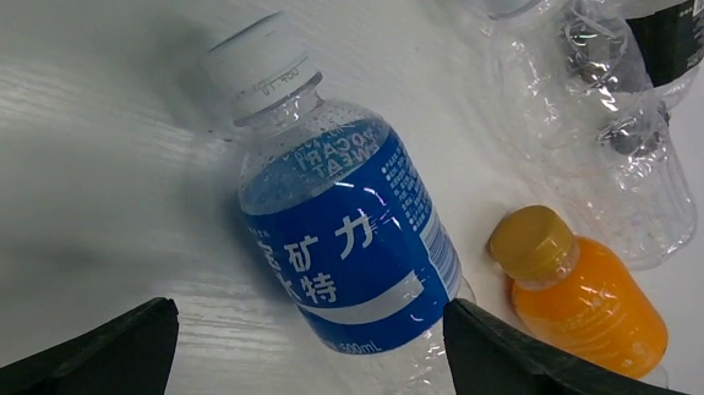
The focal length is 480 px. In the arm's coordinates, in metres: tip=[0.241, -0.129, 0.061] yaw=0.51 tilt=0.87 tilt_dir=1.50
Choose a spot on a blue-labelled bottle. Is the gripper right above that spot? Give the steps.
Blue-labelled bottle: pixel (343, 221)
Spot straight below the gripper: (242, 275)
Error right in the picture ≈ 0.008 m
Error up in the picture ≈ 0.027 m
Picture right, in the arm's axes = (cos(yaw), sin(yaw)) = (cos(0.51), sin(0.51)) = (0.873, 0.488)
Picture up, in the arm's axes = (-sin(yaw), cos(yaw)) = (-0.488, 0.873)
Move = error right × picture right + error up × picture up = 0.008 × (0.873, 0.488) + 0.027 × (-0.488, 0.873) = (-0.006, 0.027) m
New position = tip + move = (0.241, -0.129) + (-0.006, 0.027) = (0.235, -0.102) m
Distance to move = √((-0.006)² + 0.027²) = 0.028 m
Lined up (within 0.02 m)? 0.028 ≥ 0.02, so no
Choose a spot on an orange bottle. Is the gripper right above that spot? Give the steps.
Orange bottle: pixel (577, 297)
Spot straight below the gripper: (242, 275)
Error right in the picture ≈ 0.168 m
Error up in the picture ≈ -0.026 m
Picture right, in the arm's axes = (cos(yaw), sin(yaw)) = (cos(0.51), sin(0.51)) = (0.873, 0.488)
Picture up, in the arm's axes = (-sin(yaw), cos(yaw)) = (-0.488, 0.873)
Move = error right × picture right + error up × picture up = 0.168 × (0.873, 0.488) + (-0.026) × (-0.488, 0.873) = (0.159, 0.059) m
New position = tip + move = (0.241, -0.129) + (0.159, 0.059) = (0.400, -0.070) m
Distance to move = √(0.159² + 0.059²) = 0.170 m
Lined up (within 0.02 m)? 0.170 ≥ 0.02, so no
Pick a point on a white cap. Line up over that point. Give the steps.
White cap: pixel (261, 65)
Spot straight below the gripper: (242, 275)
Error right in the picture ≈ -0.010 m, after correcting for the viewing angle (in raw pixels, the point is right of the landing spot)
Error up in the picture ≈ 0.073 m
Picture right, in the arm's axes = (cos(yaw), sin(yaw)) = (cos(0.51), sin(0.51)) = (0.873, 0.488)
Picture up, in the arm's axes = (-sin(yaw), cos(yaw)) = (-0.488, 0.873)
Move = error right × picture right + error up × picture up = -0.010 × (0.873, 0.488) + 0.073 × (-0.488, 0.873) = (-0.044, 0.059) m
New position = tip + move = (0.241, -0.129) + (-0.044, 0.059) = (0.197, -0.070) m
Distance to move = √((-0.044)² + 0.059²) = 0.074 m
Already lined up (within 0.02 m)? 0.074 ≥ 0.02, so no
